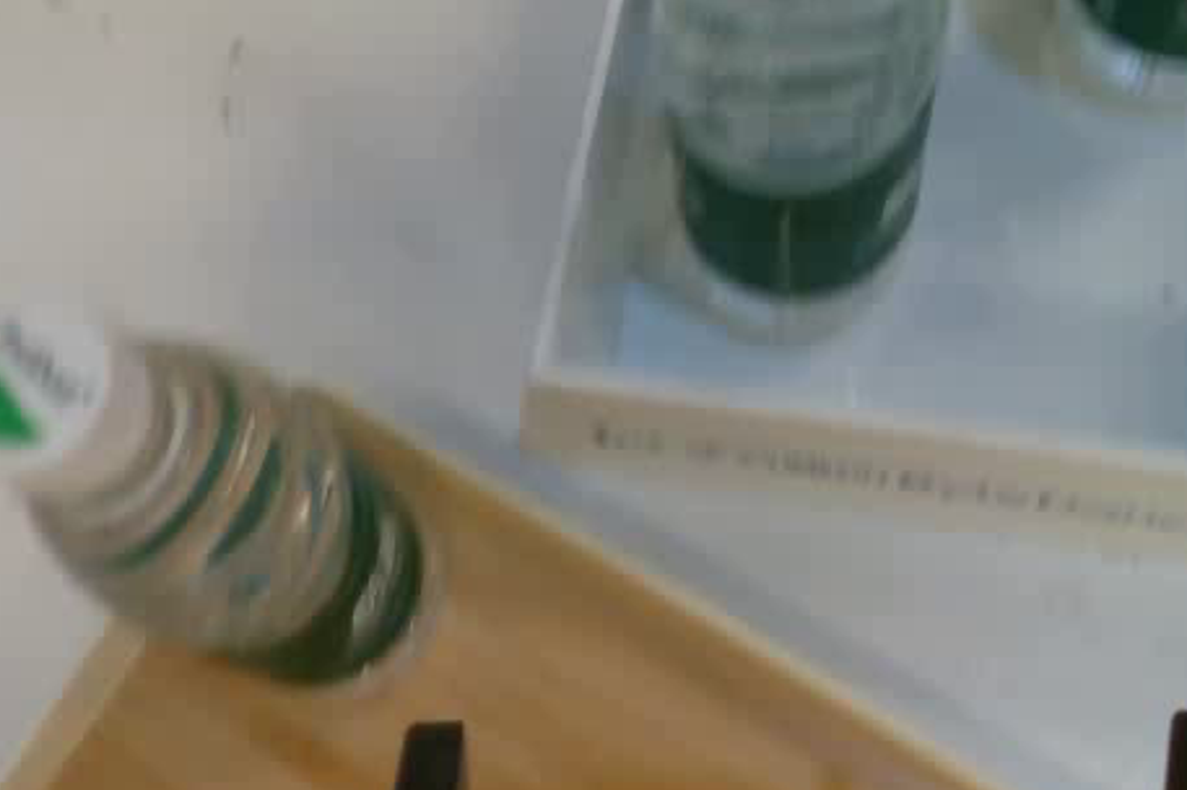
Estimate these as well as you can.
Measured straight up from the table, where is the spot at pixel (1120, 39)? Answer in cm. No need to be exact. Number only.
4
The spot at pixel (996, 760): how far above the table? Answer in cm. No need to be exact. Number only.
0
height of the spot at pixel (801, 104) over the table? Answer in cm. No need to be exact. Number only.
12
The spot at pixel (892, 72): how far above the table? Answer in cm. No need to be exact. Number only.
12
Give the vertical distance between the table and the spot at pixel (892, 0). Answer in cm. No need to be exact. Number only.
14
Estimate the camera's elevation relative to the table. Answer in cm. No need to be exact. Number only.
42
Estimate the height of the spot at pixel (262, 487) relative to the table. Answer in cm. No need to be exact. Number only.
14
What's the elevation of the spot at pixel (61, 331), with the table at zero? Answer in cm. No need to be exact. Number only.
19
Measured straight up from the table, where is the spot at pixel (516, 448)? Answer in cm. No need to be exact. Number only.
0
